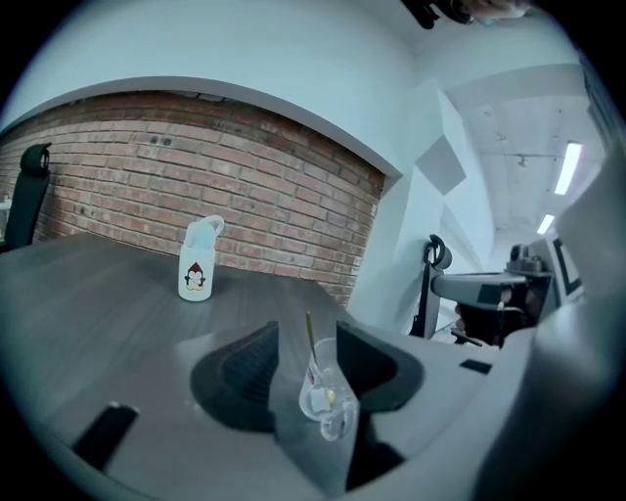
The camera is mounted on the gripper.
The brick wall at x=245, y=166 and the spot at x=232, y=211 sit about 18.5 cm from each other.
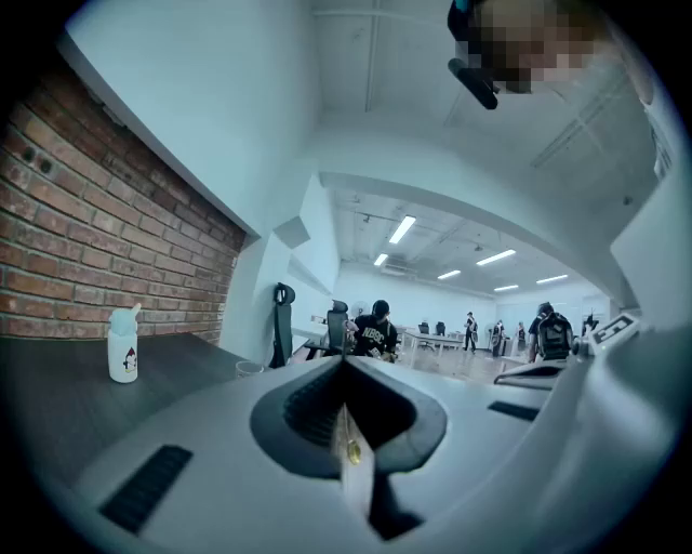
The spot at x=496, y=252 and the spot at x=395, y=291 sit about 293.2 cm from each other.
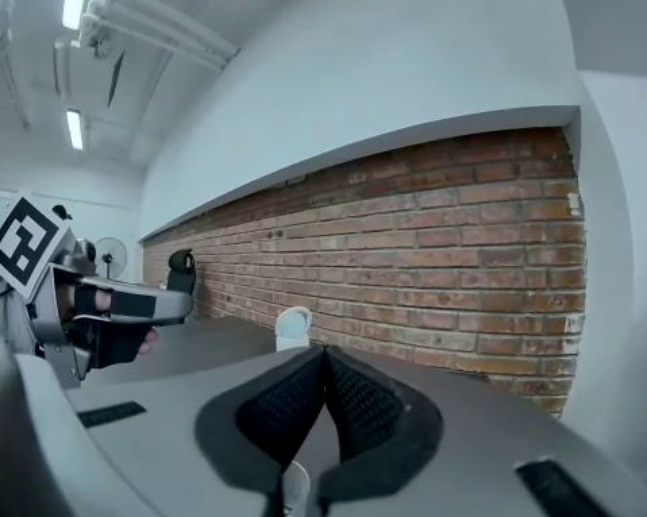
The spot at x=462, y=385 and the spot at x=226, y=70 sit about 224.3 cm from each other.
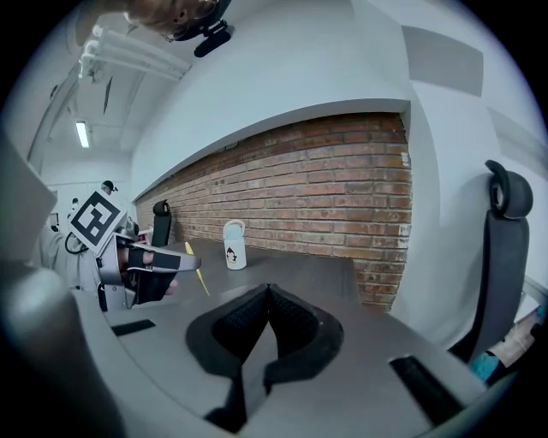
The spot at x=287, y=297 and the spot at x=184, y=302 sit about 40.3 cm from each other.
